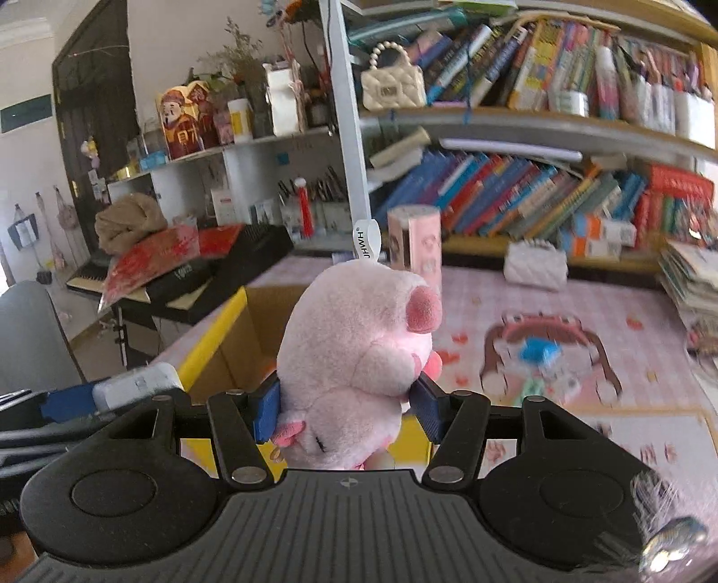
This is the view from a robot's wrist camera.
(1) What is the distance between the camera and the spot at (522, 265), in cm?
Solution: I'd say 55.6 cm.
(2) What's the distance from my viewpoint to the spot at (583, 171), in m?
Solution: The depth is 0.551 m.
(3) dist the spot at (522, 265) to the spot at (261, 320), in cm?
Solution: 46.0 cm or so.
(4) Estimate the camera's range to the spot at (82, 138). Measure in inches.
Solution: 57.1 in from the camera.
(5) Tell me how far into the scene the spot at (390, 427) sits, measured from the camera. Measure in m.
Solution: Maybe 0.116 m.
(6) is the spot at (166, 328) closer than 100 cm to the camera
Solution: No.
